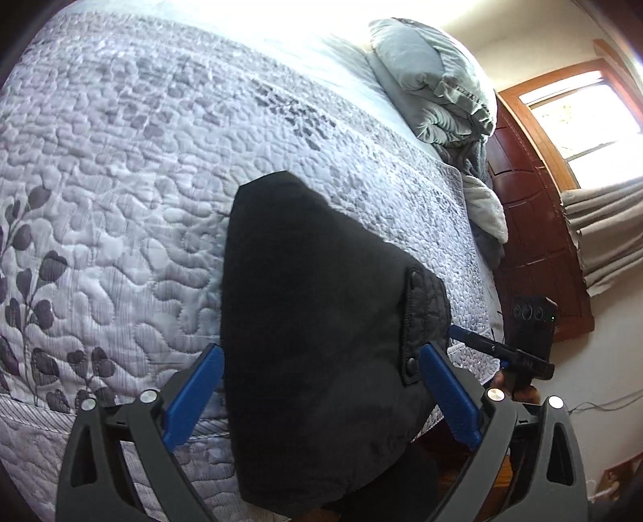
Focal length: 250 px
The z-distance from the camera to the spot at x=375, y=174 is 45.3 cm.
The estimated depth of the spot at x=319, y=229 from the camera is 16.1 cm.
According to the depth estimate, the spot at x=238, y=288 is 15.7 cm from the camera.
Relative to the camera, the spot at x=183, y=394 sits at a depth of 7.2 cm.
